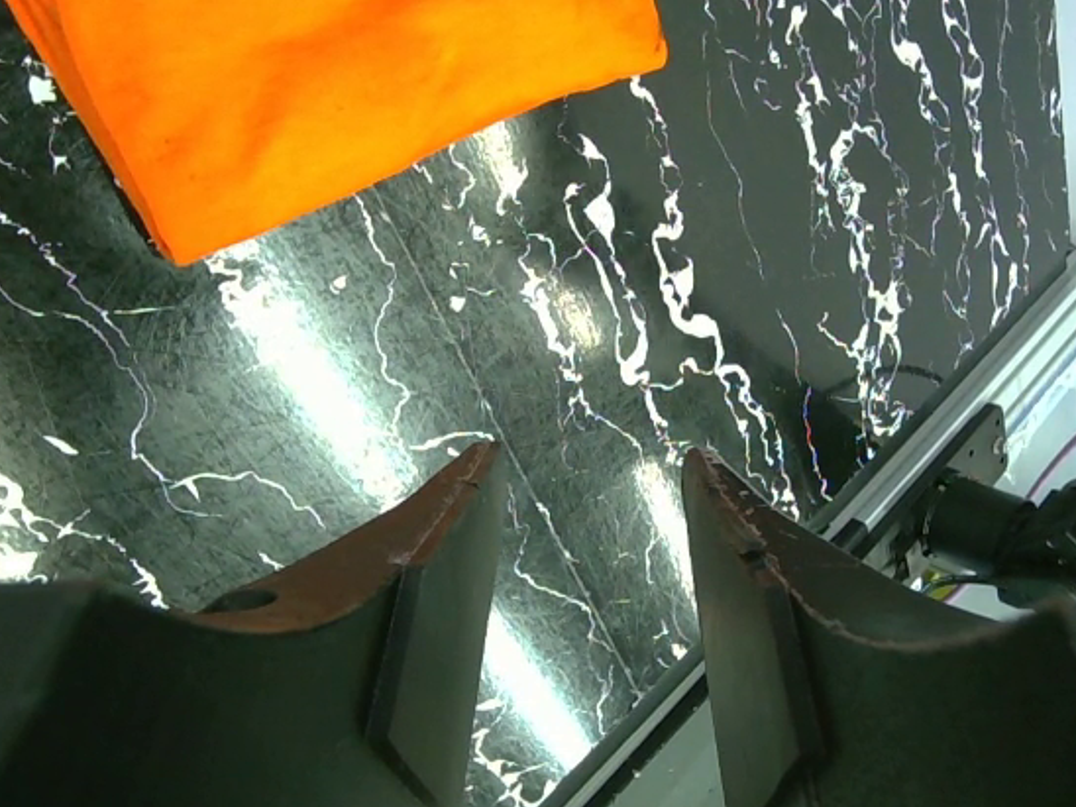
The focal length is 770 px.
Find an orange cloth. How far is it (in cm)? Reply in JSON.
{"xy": [260, 48], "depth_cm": 22.8}
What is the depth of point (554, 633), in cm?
38.0
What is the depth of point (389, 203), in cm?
28.7
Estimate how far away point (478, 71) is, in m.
0.270
